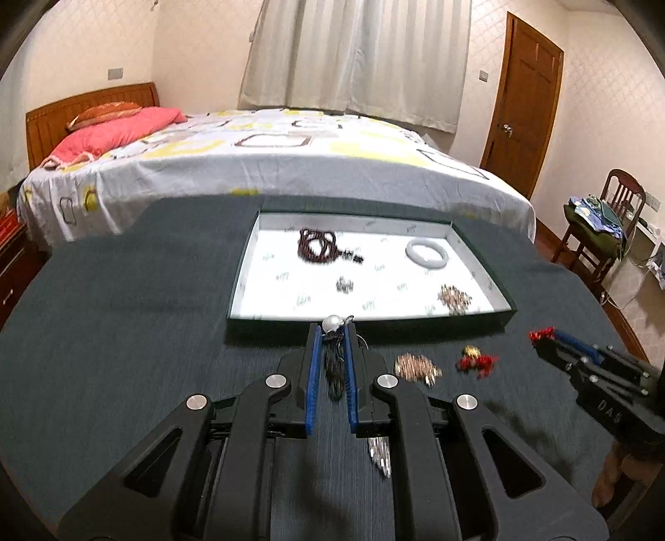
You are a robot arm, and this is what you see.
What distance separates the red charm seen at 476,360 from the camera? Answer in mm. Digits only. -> 224
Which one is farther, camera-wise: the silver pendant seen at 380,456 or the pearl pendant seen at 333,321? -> silver pendant
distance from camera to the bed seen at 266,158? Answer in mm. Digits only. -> 534
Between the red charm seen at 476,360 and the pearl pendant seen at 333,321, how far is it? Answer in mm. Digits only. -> 193
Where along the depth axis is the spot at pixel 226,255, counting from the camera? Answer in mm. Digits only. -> 325
